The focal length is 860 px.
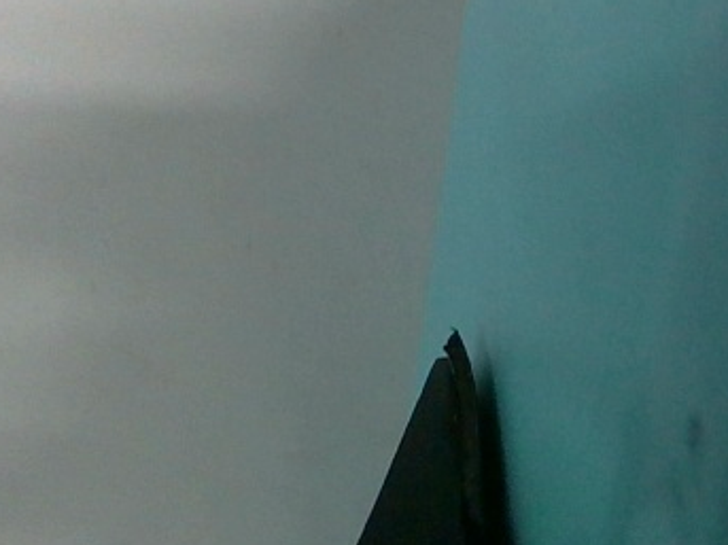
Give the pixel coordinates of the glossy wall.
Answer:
(661, 206)

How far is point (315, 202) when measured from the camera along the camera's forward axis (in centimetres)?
20.7

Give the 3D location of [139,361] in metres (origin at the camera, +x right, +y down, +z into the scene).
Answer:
(-0.053, 0.021, 0.208)

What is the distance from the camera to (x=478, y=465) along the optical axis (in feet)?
0.287

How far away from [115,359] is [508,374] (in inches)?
5.49

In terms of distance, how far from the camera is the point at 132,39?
0.197 m

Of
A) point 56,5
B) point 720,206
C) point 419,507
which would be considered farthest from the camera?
point 56,5

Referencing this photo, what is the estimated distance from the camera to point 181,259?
206 mm

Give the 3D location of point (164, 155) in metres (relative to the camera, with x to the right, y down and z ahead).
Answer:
(-0.047, -0.028, 0.202)

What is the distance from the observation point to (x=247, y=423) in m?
0.213

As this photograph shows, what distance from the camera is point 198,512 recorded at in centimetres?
21.7

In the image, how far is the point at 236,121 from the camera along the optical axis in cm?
20.2

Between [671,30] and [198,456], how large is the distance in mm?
177

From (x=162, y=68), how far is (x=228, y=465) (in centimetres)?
9.7

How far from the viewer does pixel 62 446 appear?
211 mm

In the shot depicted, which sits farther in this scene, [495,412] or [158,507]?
[158,507]

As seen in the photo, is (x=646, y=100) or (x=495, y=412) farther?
(x=495, y=412)
